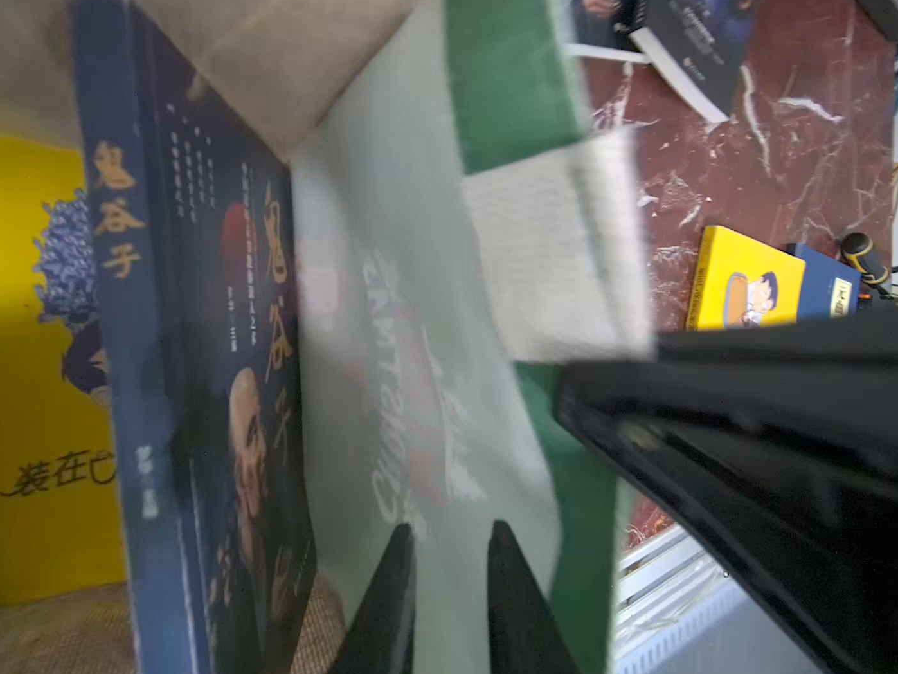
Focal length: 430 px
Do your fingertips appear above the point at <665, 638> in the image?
Yep
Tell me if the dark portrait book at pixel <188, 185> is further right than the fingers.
Nope
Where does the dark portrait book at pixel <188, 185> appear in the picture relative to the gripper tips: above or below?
Above
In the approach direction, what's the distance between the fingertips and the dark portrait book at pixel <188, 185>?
About 5.7 cm
